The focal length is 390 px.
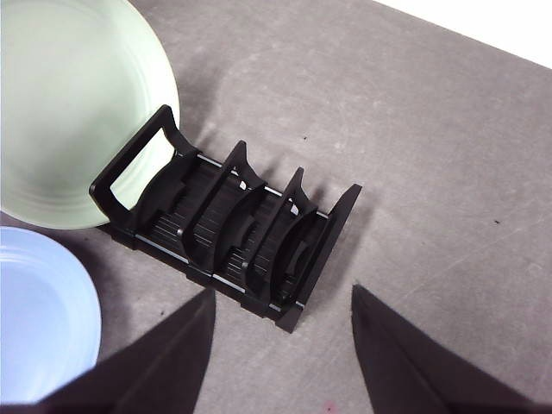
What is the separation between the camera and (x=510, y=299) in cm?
37.1

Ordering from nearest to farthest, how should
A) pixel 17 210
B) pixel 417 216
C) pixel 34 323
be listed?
1. pixel 17 210
2. pixel 34 323
3. pixel 417 216

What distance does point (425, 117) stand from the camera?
47.5 centimetres

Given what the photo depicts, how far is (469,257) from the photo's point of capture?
0.39 metres

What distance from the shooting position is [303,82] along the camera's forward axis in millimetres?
483

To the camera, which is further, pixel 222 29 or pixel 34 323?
pixel 222 29

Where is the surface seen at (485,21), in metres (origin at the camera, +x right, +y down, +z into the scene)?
(0.280, -0.255, 0.541)

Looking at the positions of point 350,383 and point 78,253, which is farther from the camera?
point 78,253

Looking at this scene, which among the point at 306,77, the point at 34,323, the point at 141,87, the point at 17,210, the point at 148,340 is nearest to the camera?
the point at 148,340

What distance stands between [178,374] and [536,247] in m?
0.42

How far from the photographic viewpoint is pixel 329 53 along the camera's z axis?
514 millimetres

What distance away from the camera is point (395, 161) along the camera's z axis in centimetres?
43.7

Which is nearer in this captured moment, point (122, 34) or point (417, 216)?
point (122, 34)

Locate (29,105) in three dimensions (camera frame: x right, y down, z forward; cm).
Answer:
(-19.3, -7.7, 29.8)

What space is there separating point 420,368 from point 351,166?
364mm

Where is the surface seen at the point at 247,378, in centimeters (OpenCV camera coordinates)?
(-2.8, 13.9, 31.5)

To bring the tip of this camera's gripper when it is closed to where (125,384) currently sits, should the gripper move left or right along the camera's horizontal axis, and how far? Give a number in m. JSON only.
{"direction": "left", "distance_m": 0.030}

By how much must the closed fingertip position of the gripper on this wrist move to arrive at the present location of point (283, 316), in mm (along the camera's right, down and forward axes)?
(-1, 58, 181)

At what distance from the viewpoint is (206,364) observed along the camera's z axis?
112 mm

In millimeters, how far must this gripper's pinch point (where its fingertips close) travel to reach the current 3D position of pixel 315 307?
236

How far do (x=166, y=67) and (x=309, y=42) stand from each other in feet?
0.75

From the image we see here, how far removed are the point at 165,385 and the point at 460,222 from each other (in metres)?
0.39

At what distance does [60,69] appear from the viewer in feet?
1.03

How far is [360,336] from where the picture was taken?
108mm

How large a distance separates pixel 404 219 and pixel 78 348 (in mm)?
315

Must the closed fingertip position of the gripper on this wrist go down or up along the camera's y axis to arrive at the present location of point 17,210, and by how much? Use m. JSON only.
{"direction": "up", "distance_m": 0.026}

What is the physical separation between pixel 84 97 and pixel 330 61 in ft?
1.00
